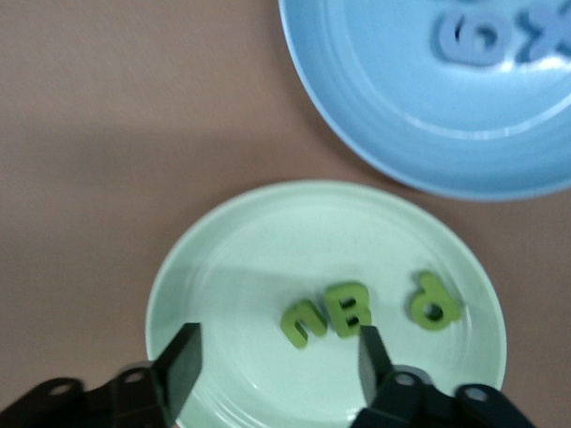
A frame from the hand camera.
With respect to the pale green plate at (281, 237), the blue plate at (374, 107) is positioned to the right in the frame.
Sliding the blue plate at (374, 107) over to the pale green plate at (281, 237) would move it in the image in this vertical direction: down.
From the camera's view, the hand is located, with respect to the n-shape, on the left.
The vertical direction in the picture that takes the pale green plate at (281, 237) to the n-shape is down.
